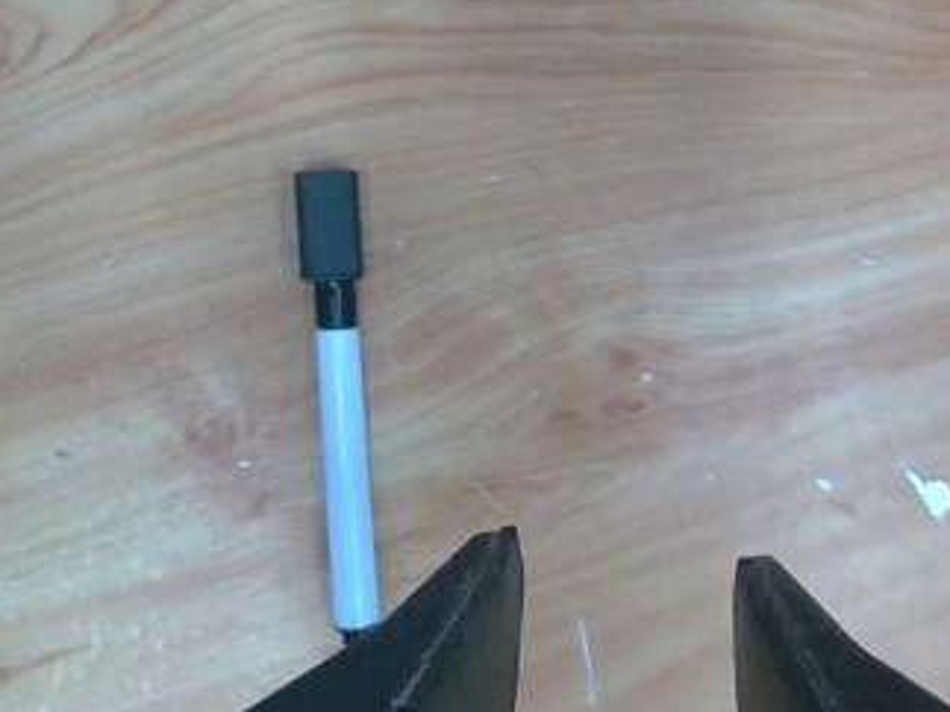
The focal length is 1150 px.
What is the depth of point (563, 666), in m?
0.274
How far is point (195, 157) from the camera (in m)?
0.243
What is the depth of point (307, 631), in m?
0.262
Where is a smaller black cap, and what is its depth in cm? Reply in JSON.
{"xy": [325, 189], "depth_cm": 23.7}
